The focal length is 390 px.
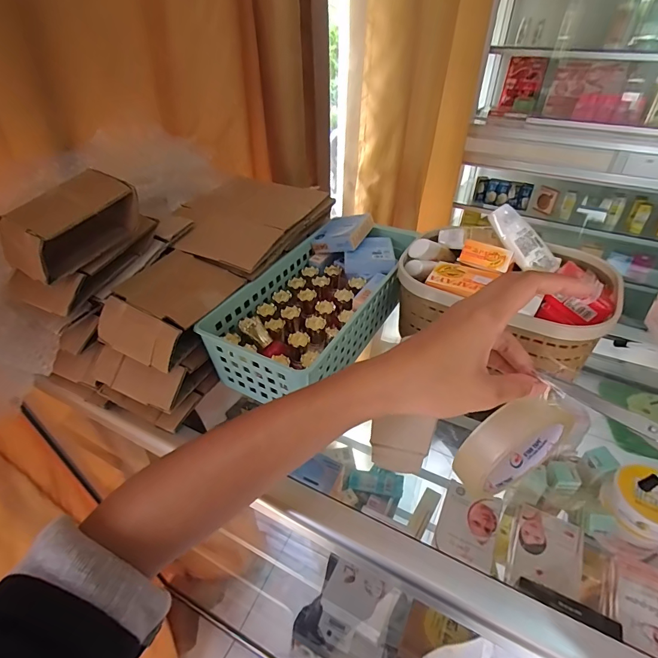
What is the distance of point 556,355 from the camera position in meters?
0.37

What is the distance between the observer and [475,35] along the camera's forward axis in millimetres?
1172

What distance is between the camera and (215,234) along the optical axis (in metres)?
0.51

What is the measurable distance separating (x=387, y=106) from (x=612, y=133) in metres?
0.97

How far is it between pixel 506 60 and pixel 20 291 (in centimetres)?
190.5

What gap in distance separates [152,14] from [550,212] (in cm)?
152.8

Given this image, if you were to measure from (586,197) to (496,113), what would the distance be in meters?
1.19

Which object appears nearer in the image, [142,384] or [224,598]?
[142,384]

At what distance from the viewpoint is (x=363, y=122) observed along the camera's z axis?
962 mm

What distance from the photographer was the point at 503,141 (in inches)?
61.52

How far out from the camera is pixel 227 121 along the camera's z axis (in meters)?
0.66

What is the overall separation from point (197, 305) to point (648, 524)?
0.57 m

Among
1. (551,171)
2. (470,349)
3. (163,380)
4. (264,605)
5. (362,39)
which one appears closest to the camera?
(470,349)

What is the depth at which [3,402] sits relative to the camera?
1.495ft

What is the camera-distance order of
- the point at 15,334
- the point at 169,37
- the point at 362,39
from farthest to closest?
1. the point at 362,39
2. the point at 169,37
3. the point at 15,334

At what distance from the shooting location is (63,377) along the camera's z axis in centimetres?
41.2

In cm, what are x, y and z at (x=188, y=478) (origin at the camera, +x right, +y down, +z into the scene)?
(-9.1, 9.7, 25.1)

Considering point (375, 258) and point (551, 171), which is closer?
point (375, 258)

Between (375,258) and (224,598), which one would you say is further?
(224,598)

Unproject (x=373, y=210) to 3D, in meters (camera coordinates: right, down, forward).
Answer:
(0.128, -0.339, 1.110)

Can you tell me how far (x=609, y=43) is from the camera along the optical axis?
125.8 cm

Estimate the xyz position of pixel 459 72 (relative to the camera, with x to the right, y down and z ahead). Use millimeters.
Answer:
(403, -793, 1194)

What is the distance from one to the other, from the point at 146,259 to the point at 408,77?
83.1 centimetres
